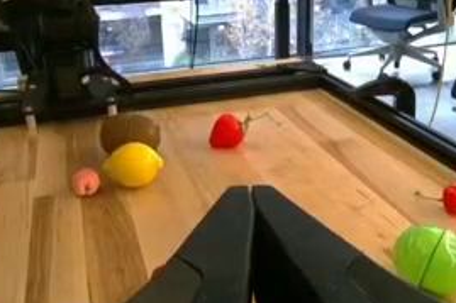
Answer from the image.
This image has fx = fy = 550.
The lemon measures 2 inches across.
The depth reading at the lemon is 20 inches.
